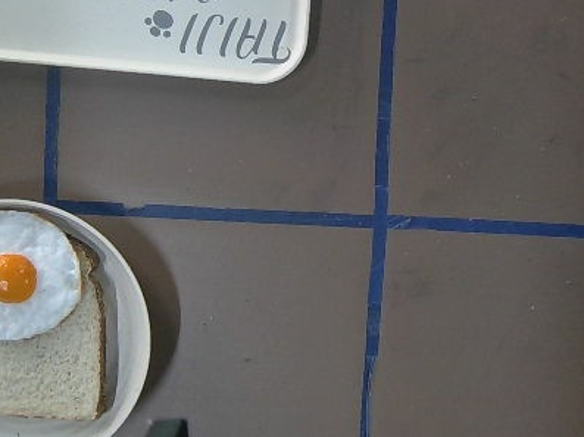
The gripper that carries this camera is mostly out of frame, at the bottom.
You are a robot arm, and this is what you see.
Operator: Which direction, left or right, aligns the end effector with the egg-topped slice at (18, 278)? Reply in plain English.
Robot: Left.
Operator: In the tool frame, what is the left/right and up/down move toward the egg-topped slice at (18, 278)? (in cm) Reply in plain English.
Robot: The gripper should go 24 cm to the left and 4 cm down.
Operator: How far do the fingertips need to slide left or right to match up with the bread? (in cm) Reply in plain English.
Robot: Probably 23 cm to the left.
